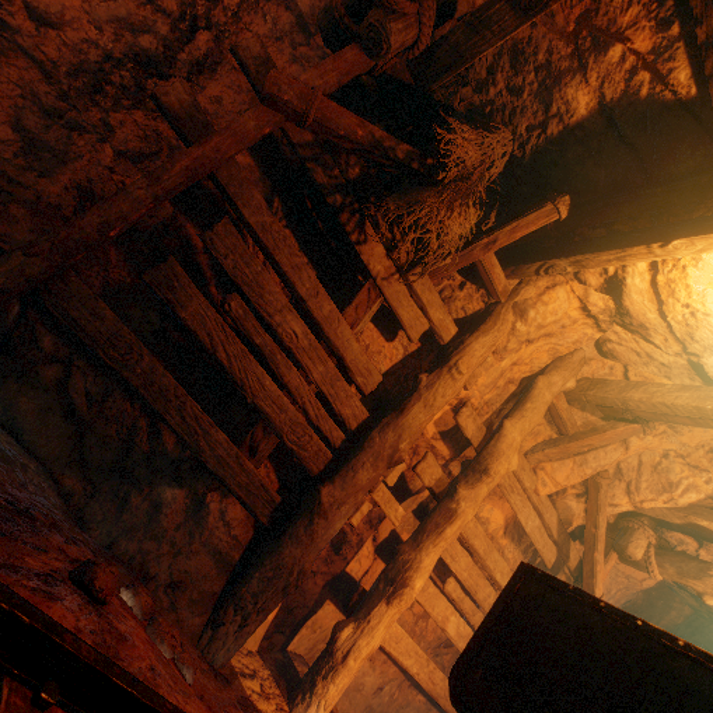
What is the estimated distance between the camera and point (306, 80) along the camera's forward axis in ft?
10.8

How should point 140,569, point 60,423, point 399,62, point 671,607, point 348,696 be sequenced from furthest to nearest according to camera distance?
1. point 671,607
2. point 348,696
3. point 399,62
4. point 60,423
5. point 140,569

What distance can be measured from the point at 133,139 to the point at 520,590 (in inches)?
149

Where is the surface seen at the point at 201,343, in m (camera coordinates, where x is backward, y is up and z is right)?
(-3.17, 0.08, -1.10)

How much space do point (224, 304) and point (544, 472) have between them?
423 cm

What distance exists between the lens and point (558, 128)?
377 cm

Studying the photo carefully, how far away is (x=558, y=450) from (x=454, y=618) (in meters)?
2.20

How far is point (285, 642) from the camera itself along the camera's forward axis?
4.16 meters

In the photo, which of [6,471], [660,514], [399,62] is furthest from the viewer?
[660,514]

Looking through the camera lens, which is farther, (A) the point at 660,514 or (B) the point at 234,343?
(A) the point at 660,514

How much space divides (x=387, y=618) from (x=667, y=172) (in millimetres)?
4120

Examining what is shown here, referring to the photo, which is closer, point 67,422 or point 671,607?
point 67,422

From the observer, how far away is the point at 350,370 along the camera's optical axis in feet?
12.5

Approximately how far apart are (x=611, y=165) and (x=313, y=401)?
3.03 meters

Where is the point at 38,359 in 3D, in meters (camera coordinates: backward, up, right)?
(-3.12, -0.03, -2.22)

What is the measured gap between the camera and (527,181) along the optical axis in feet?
13.7

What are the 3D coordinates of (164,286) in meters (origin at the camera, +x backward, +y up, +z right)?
(-3.02, 0.46, -1.29)

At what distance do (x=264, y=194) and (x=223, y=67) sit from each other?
3.25 ft

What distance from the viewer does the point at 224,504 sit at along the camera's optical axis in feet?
10.8

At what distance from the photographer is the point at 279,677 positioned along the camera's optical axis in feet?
12.1

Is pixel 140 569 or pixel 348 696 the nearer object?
pixel 140 569

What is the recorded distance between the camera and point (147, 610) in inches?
88.0

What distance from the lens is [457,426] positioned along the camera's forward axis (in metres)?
4.92
